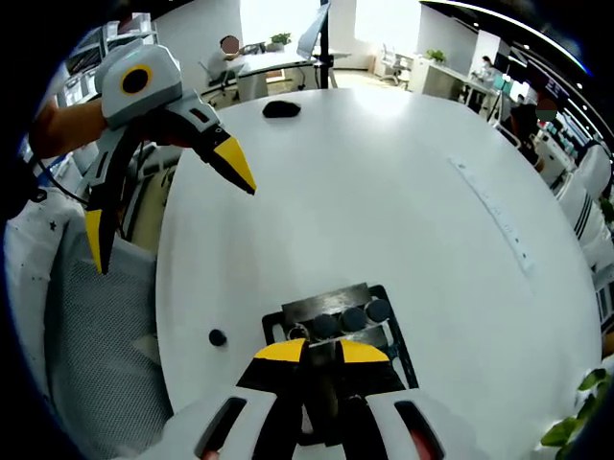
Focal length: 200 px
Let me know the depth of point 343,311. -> Around 15 cm.
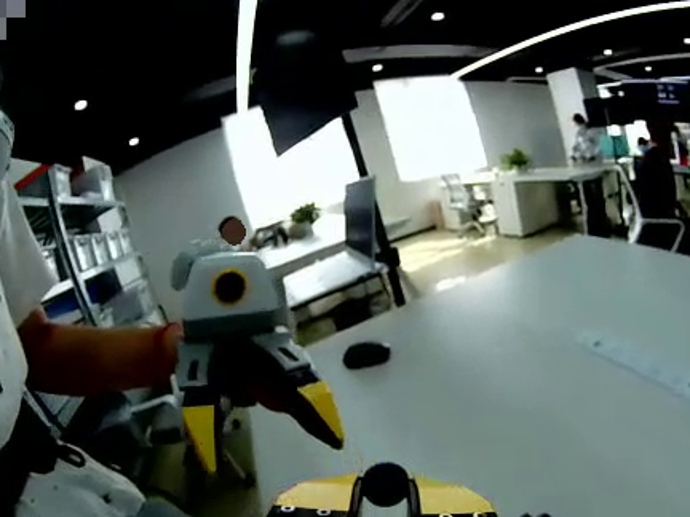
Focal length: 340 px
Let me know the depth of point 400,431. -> Around 44 cm.
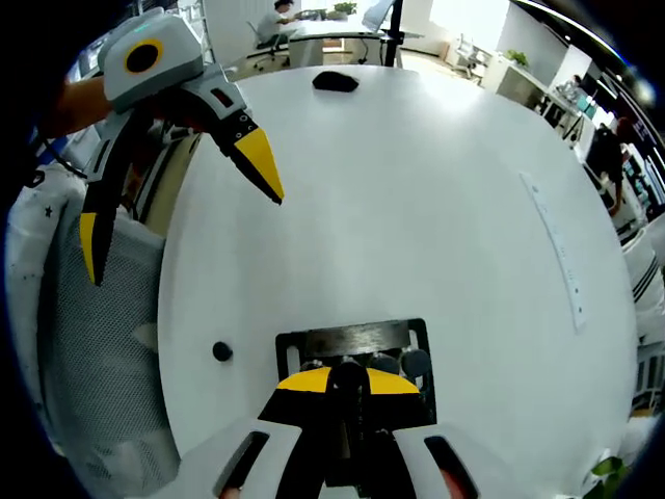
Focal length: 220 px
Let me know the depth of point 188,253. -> Around 22 cm.
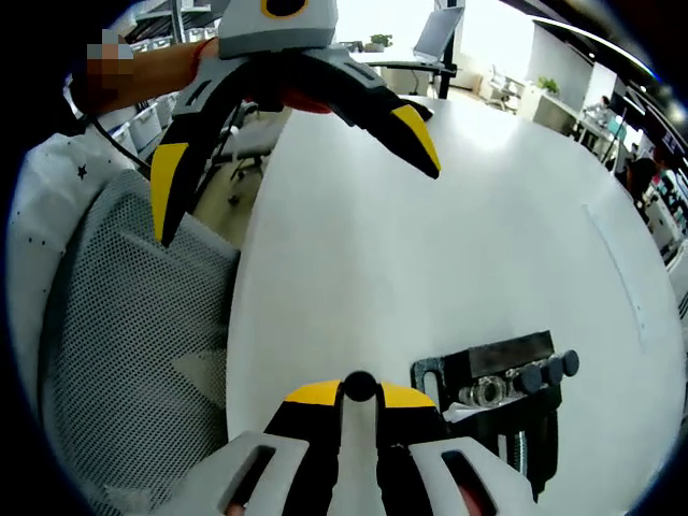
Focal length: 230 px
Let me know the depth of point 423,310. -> Around 19 cm.
